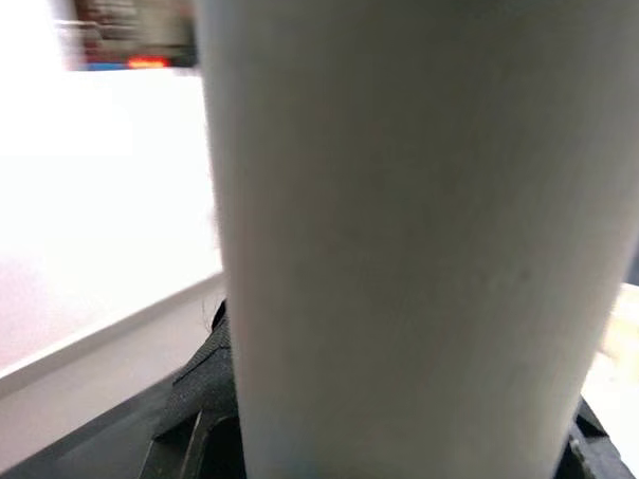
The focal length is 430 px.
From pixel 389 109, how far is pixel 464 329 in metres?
0.027

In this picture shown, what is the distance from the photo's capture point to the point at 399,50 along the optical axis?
0.040 m

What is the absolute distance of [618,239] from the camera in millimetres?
49

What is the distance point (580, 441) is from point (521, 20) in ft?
0.199

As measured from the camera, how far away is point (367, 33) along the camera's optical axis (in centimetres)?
4.0

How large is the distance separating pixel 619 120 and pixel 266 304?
0.043 metres

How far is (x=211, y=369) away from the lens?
0.235 feet

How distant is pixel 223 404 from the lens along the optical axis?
6.6 centimetres

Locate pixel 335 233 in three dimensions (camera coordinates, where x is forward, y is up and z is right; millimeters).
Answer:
(47, 1, 2)

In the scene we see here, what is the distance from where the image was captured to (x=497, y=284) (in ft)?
0.156

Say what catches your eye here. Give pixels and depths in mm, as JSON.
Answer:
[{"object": "leg", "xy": [421, 251], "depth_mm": 46}]

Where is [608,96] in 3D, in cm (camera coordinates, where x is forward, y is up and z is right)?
(4.2, 1.4, 2.8)

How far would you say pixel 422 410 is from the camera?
5.5 cm

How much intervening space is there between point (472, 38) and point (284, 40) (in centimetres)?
1.8

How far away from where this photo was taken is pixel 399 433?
5.7 cm
